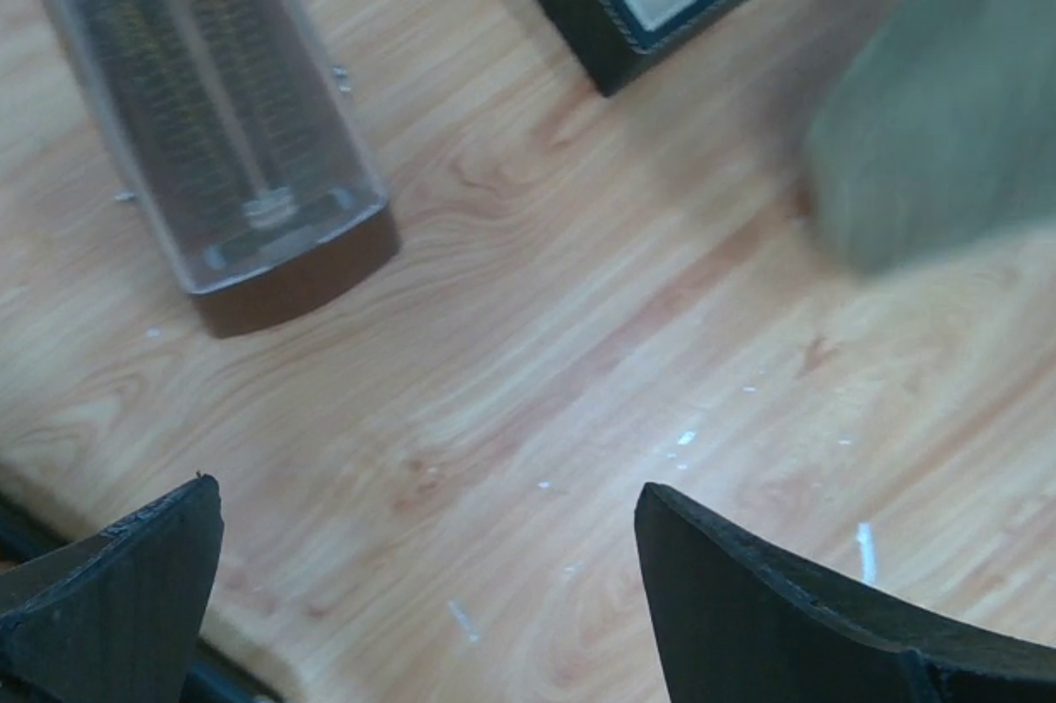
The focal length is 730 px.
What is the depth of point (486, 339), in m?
0.328
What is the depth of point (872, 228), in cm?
32.4
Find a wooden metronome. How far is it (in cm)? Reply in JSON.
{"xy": [210, 80], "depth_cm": 16.7}
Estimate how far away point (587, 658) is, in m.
0.332
